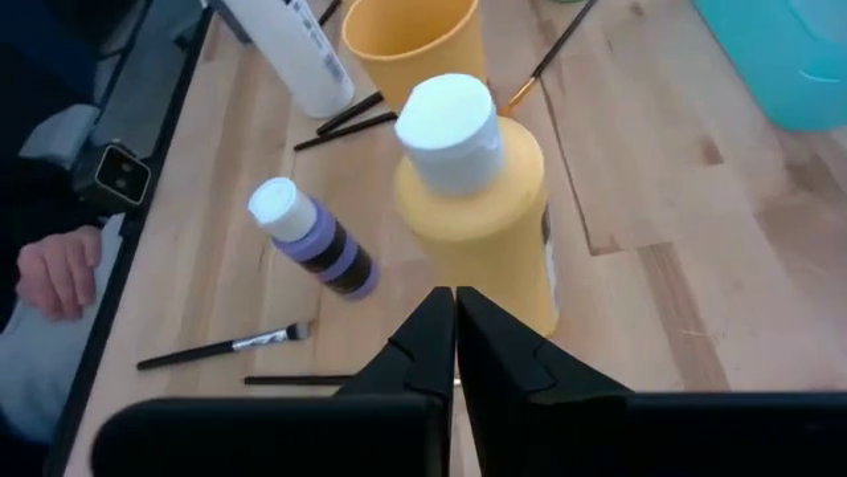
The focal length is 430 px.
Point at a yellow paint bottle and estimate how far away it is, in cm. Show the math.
Position in the image: (469, 179)
Edge pixels: (401, 214), (546, 200)
Apparent size = sqrt((546 - 401)^2 + (214 - 200)^2) = 146 px
Actual size ≈ 4.6 cm
Depth = focal length * actual size / apparent size = 430 * 4.6 / 146 = 13.5 cm
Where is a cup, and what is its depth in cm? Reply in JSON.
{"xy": [418, 35], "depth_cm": 28.5}
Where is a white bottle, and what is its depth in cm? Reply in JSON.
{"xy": [281, 25], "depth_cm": 30.4}
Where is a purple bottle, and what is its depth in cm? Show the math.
Position in the image: (312, 239)
Edge pixels: (297, 261), (333, 216)
Apparent size = sqrt((333 - 297)^2 + (261 - 216)^2) = 58 px
Actual size ≈ 3.1 cm
Depth = focal length * actual size / apparent size = 430 * 3.1 / 58 = 23.0 cm
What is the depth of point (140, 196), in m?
0.389
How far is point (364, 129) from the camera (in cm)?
36.0
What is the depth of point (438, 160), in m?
0.117
